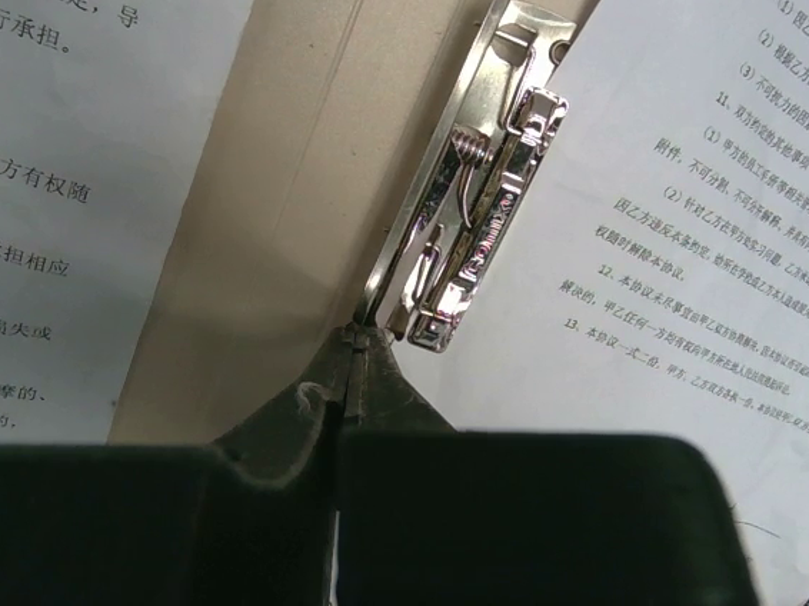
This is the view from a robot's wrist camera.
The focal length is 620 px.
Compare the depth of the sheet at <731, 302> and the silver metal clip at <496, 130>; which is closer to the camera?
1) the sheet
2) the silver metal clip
2

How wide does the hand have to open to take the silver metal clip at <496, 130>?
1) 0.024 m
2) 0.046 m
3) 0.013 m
1

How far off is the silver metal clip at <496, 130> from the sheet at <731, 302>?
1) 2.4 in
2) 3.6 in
2

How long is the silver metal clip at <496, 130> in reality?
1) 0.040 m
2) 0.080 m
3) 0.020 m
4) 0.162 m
2

